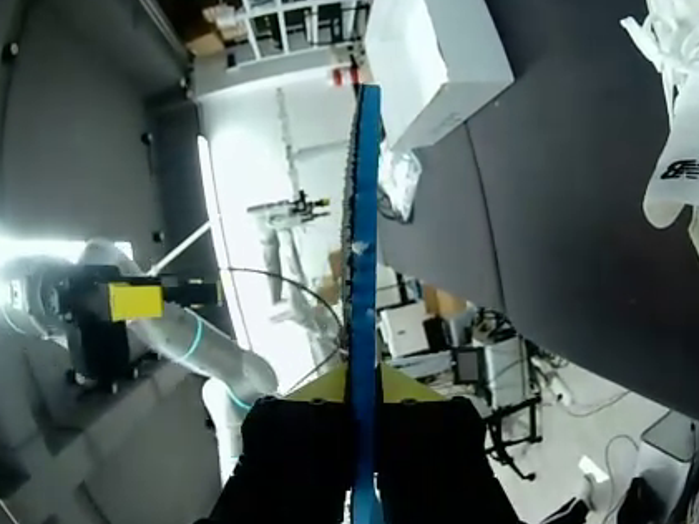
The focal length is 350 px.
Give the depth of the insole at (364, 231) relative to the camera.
91 millimetres from the camera.
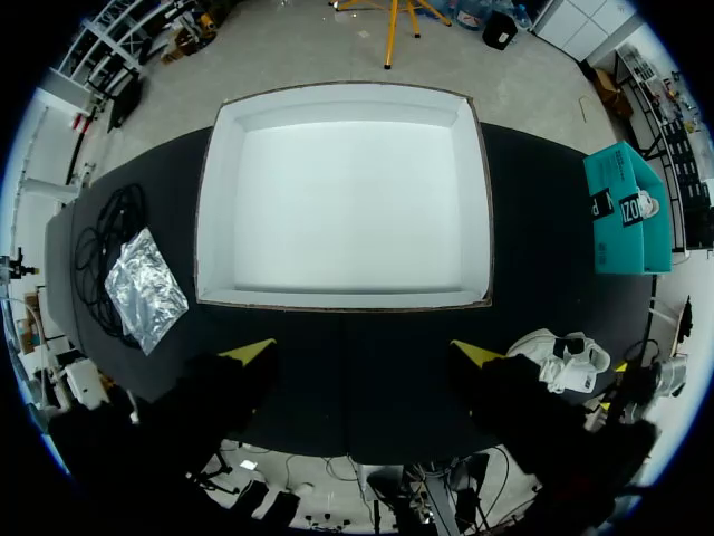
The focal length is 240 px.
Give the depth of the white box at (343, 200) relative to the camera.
348 millimetres from the camera.
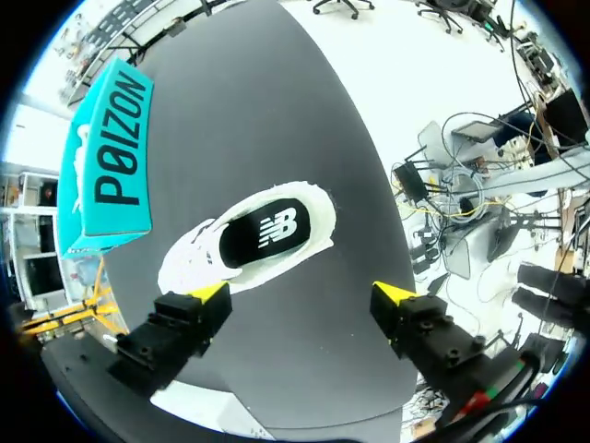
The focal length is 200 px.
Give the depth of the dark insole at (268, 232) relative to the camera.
227 millimetres from the camera.
